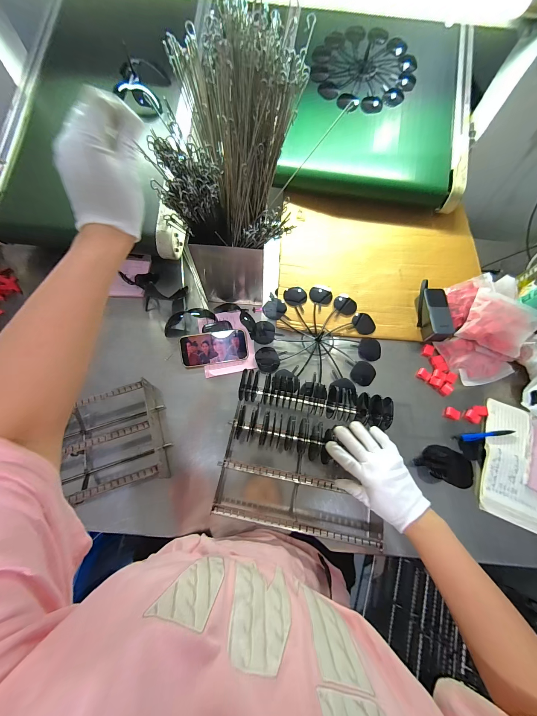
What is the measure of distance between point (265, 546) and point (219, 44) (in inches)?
29.93

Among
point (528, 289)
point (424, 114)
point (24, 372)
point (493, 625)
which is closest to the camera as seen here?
point (24, 372)

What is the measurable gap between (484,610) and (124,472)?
0.596 meters

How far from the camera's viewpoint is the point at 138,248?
0.697m

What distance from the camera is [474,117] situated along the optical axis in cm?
70.9

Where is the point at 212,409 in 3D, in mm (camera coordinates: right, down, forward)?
(-201, 184, 882)

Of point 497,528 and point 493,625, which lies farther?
point 497,528

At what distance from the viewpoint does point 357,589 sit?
1072mm

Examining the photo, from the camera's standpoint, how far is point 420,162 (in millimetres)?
700

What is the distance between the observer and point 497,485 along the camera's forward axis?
1.692ft

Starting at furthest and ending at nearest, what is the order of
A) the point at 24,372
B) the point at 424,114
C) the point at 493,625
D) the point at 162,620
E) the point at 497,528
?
1. the point at 424,114
2. the point at 497,528
3. the point at 493,625
4. the point at 24,372
5. the point at 162,620

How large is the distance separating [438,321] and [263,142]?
1.768 ft

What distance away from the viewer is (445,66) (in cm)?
74.6

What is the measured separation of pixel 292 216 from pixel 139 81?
0.512 meters

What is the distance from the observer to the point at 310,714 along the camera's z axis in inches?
7.27

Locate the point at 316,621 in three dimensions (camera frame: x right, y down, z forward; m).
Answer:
(0.049, 0.265, 0.248)

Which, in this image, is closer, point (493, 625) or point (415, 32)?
point (493, 625)

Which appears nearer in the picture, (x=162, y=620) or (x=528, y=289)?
(x=162, y=620)

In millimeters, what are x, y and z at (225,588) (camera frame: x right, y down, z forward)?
(-45, 238, 255)

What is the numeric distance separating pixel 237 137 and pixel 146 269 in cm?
42.2

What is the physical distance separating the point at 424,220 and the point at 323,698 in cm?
99.8

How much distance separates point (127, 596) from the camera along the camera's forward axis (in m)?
0.219

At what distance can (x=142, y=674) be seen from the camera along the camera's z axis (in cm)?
16.3
